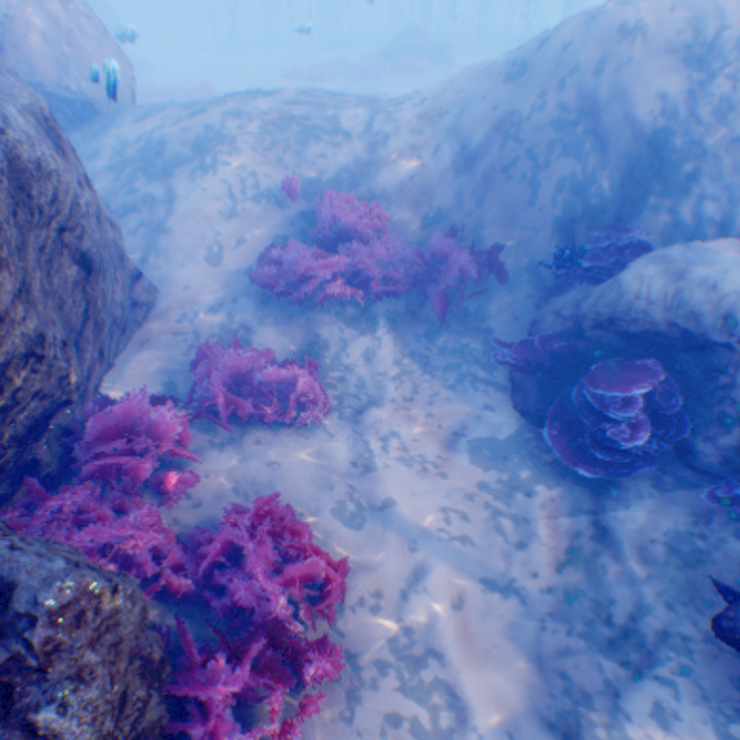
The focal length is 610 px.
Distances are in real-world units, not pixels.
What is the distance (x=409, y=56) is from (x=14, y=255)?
3312cm

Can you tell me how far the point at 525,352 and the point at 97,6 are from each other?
4093 cm

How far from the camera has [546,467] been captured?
672cm

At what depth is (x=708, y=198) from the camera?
29.1ft

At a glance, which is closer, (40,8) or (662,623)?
(662,623)

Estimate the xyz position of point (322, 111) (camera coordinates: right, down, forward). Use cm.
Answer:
(-96, -487, 1248)

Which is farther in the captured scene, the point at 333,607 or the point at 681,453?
the point at 681,453

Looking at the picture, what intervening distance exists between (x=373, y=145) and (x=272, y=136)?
177 cm

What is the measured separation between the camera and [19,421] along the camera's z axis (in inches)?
175

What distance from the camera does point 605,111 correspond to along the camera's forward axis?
9381 mm

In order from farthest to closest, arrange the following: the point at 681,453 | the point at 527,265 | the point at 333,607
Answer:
the point at 527,265
the point at 681,453
the point at 333,607

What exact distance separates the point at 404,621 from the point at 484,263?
578 cm

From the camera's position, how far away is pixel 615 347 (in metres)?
7.22

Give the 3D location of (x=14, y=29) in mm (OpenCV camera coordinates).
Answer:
(-7367, -6898, 13255)

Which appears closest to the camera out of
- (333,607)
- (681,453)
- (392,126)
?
(333,607)

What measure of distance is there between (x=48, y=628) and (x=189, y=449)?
131 inches

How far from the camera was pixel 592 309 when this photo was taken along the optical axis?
7.30m

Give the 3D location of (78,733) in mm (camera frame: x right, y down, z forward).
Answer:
(-1475, 1838, 2785)

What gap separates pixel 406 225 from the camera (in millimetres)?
9970

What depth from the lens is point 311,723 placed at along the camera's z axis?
4.03m

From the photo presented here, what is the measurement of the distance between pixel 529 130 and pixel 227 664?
871 cm

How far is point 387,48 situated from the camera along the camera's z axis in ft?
113

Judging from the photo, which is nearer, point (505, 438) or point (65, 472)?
point (65, 472)
